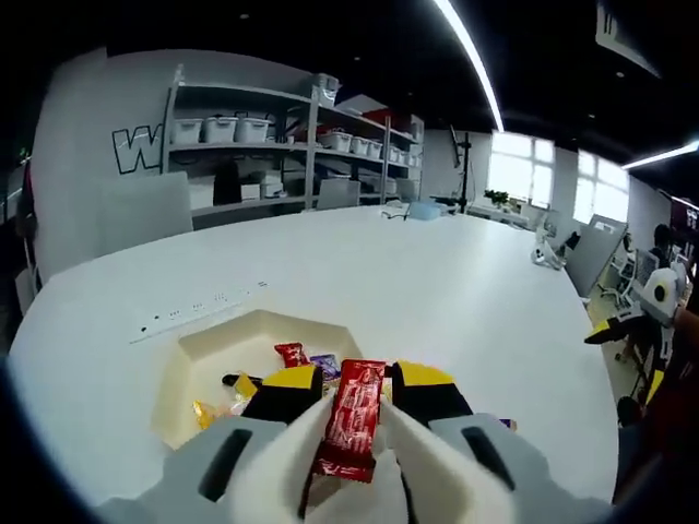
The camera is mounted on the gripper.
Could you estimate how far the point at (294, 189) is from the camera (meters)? 2.809
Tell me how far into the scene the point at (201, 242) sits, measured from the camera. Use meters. 0.594
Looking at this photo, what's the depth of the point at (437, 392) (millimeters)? 72
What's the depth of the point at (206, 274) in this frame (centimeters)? 40.1
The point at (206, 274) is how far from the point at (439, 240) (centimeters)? 71.1
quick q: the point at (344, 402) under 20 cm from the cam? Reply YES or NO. YES
